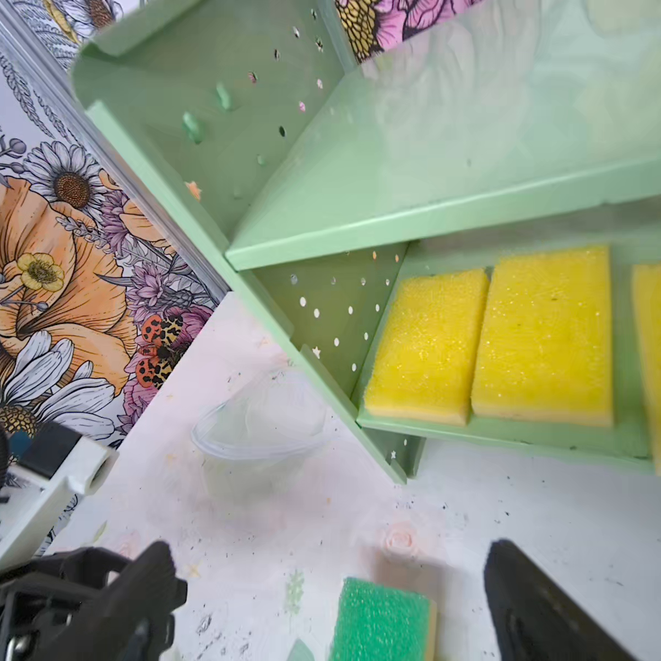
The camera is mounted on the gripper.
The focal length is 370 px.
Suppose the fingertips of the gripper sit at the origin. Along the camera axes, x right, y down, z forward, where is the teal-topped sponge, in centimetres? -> 4.1, 13.1, 17.2
